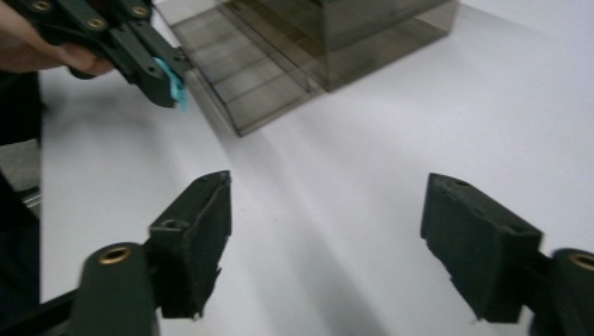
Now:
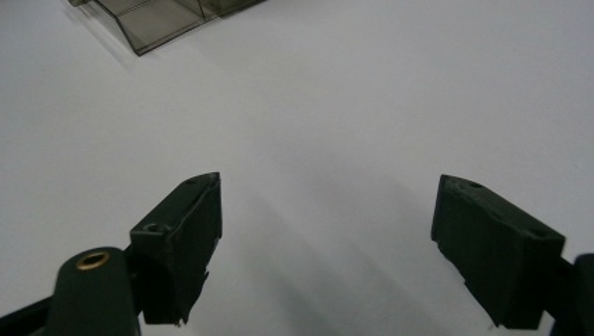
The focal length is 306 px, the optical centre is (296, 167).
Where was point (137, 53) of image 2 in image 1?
[239, 134]
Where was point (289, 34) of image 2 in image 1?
[406, 125]
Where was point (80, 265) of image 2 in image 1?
on the gripper
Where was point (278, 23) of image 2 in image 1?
[392, 106]
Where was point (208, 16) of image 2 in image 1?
[313, 89]
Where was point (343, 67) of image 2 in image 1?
[478, 187]
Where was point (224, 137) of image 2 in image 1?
[334, 274]
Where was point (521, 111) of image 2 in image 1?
out of view
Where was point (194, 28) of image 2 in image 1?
[298, 105]
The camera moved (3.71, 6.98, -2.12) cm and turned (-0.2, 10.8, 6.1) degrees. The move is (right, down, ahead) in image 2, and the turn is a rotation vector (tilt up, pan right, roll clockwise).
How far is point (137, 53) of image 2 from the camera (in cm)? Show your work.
Match in image 1: (239, 134)
Lens distortion: small
With the camera's turn undone = (239, 134) rotated by (0.2, -10.8, -6.1) degrees = (173, 141)
Shift in y = 141 - 53 = 88 px
Pixels from centre = 141 - 167 = -26 px
Depth = (focal length · move down - pixels from centre · move ahead) / shift = (306 · 6.98 - (-26) · (-2.12)) / 88 = (2135.88 - 55.12) / 88 = 2080.76 / 88 = 23.6 cm
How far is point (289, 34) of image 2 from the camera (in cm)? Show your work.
Match in image 1: (406, 125)
Lens distortion: small
With the camera's turn undone = (406, 125) rotated by (0.2, -10.8, -6.1) degrees = (340, 118)
Shift in y = 118 - 34 = 84 px
Pixels from centre = 118 - 167 = -49 px
Depth = (focal length · move down - pixels from centre · move ahead) / shift = (306 · 6.98 - (-49) · (-2.12)) / 84 = (2135.88 - 103.88) / 84 = 2032 / 84 = 24.2 cm
